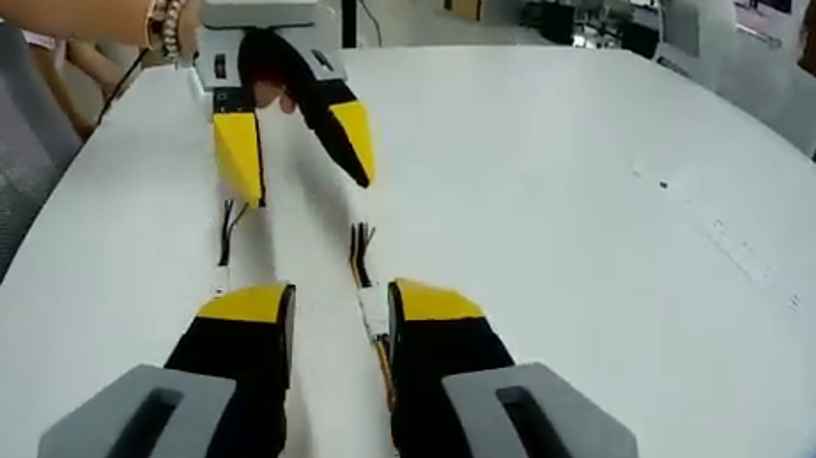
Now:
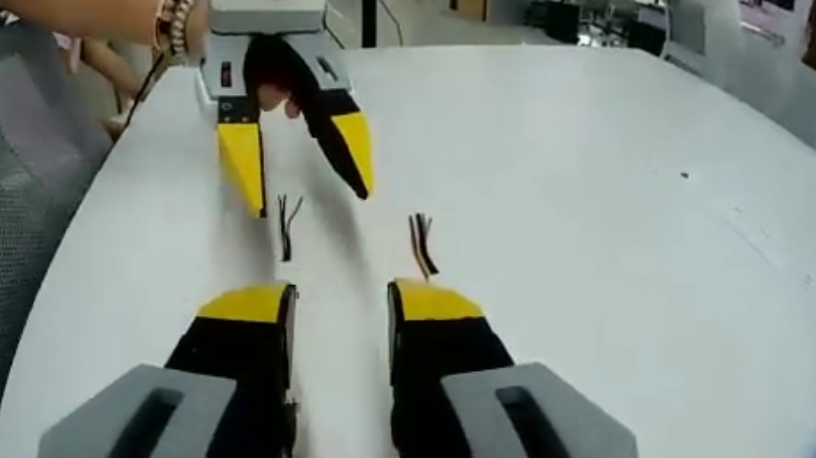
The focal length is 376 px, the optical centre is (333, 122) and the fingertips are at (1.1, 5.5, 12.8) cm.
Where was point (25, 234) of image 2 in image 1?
[1, 229]
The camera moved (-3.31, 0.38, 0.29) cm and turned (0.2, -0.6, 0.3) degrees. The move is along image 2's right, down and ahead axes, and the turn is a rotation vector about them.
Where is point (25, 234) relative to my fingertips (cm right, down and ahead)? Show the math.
Match in image 1: (1, 229)
Lens distortion: too large to triangulate
Depth ≈ 20.8 cm
Right of the camera ≈ -23.9 cm
Down from the camera ≈ 8.7 cm
From the fingertips = (right, down, depth) - fingertips = (-23.9, 8.7, 20.8) - (1.1, 5.5, 12.8) = (-25.0, 3.2, 8.0) cm
If I closed now, would that point be between the fingertips? no
